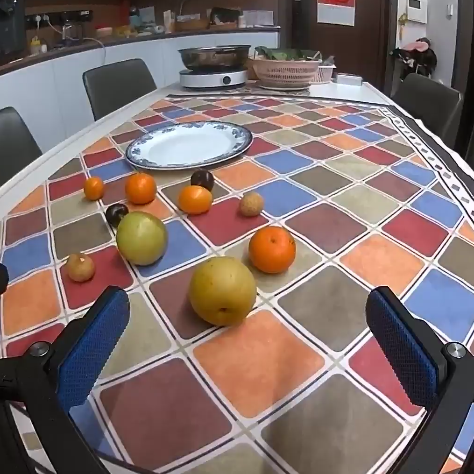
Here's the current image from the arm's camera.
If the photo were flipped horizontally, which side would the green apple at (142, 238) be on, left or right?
right
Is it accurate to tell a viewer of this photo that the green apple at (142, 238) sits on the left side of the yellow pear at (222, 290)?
yes
